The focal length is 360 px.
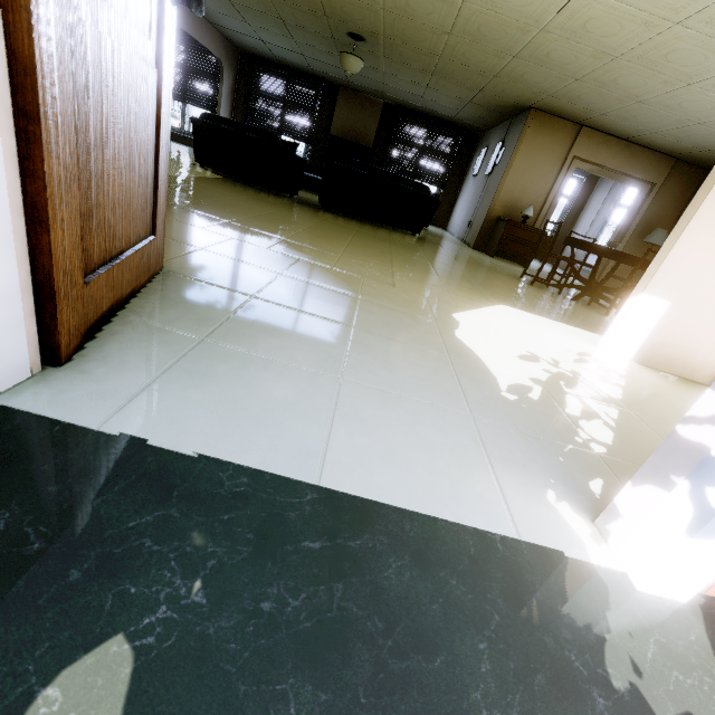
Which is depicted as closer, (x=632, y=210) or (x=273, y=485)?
(x=273, y=485)

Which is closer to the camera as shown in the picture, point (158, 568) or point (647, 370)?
point (158, 568)

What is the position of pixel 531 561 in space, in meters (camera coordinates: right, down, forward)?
(0.39, 0.46, 0.81)

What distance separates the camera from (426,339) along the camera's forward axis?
1.91 m

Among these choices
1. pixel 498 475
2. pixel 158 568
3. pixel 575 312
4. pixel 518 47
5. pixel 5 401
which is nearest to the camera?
pixel 158 568

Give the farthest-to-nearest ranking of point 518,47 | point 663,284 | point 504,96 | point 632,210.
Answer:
point 632,210, point 504,96, point 518,47, point 663,284

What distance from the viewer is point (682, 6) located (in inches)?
128

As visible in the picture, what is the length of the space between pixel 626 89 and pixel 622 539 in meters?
6.79

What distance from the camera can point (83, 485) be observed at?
2.17ft

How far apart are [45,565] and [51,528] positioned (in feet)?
0.21

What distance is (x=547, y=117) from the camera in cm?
704

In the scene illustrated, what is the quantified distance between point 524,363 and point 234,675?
1.94 m

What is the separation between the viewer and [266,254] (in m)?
2.49

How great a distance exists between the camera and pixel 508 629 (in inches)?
25.8

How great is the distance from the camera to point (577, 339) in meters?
2.99

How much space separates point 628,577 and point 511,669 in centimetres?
46

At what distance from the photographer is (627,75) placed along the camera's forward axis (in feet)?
15.5

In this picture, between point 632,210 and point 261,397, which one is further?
point 632,210

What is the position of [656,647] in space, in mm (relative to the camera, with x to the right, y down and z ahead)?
(592, 575, 708)

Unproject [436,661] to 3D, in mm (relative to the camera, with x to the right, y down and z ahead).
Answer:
(126, 489, 574)

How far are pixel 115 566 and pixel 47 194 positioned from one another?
737 millimetres

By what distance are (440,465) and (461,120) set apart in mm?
11325

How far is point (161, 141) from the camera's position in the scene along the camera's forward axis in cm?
138
